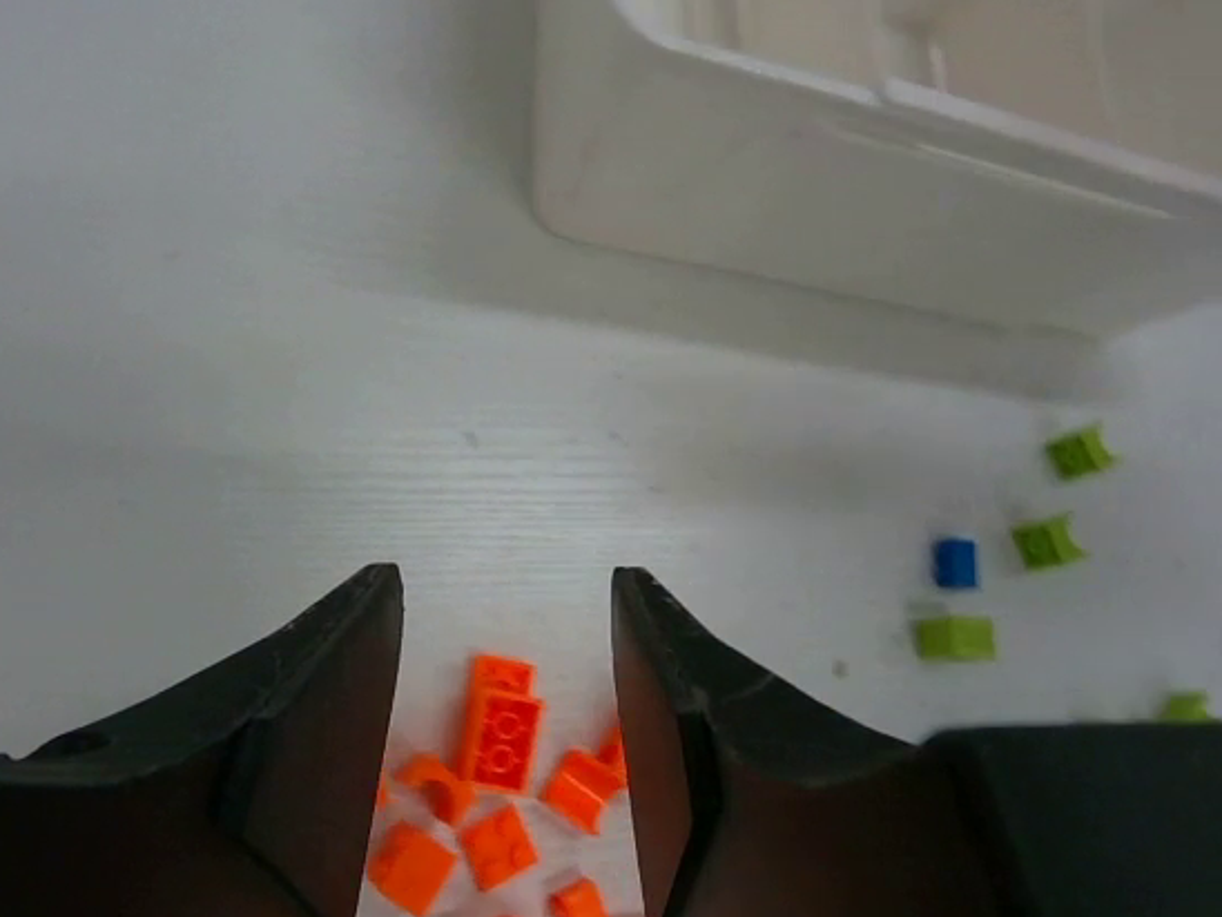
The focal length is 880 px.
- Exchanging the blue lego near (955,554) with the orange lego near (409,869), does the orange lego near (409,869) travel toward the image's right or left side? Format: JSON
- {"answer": "right"}
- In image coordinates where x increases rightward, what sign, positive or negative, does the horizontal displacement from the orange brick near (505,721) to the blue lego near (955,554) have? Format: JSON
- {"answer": "positive"}
